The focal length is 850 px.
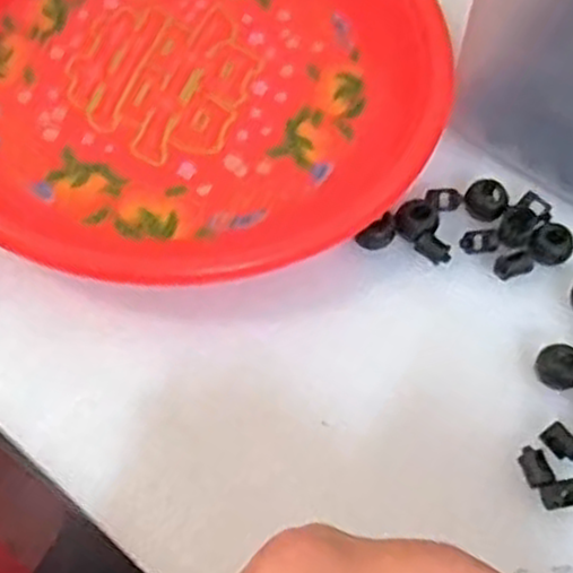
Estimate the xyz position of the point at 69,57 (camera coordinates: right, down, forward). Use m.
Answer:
(-0.100, -0.106, 0.390)

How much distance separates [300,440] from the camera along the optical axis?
12.41 inches

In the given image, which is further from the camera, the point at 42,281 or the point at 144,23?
the point at 144,23

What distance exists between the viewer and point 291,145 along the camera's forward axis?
0.379 metres

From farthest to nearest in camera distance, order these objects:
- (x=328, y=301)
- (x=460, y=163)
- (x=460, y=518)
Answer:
1. (x=460, y=163)
2. (x=328, y=301)
3. (x=460, y=518)

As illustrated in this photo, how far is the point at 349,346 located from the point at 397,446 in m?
0.043

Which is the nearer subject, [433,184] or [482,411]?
[482,411]

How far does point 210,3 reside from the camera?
0.416 metres

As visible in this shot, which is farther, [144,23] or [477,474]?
[144,23]

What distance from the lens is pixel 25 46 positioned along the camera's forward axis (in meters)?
0.391

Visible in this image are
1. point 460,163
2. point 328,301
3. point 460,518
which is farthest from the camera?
point 460,163

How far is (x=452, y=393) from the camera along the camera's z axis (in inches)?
13.08

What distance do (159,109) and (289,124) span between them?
0.192 ft

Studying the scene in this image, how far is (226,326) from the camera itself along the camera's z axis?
1.085ft

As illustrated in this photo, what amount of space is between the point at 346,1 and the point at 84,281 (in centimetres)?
19.4

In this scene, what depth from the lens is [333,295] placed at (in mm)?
345

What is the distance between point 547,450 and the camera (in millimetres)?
316

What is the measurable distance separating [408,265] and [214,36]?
14.6 centimetres

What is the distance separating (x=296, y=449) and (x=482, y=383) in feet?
0.256

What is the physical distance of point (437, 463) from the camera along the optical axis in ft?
1.045

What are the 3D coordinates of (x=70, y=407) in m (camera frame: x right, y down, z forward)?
(-0.081, 0.045, 0.310)

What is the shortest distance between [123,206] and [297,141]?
3.27 inches

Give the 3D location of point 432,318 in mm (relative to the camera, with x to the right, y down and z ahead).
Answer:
(58, 13, 347)
